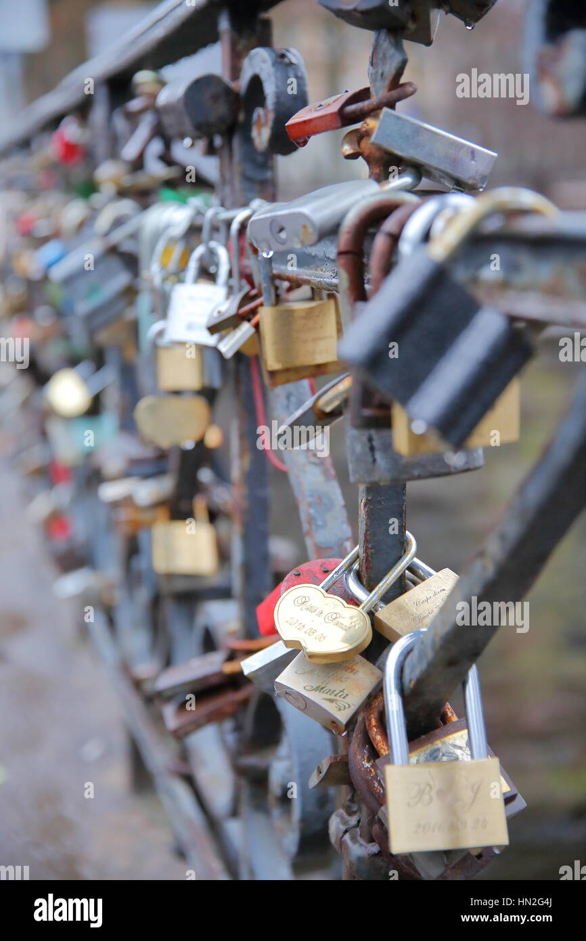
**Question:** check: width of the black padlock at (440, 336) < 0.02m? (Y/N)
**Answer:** N

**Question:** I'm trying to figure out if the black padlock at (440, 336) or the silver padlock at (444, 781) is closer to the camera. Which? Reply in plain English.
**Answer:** Of the silver padlock at (444, 781) and the black padlock at (440, 336), the one nearer the lens is the black padlock.

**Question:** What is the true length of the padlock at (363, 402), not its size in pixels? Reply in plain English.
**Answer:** In the real world, the longest dimension of the padlock at (363, 402) is about 0.104m.

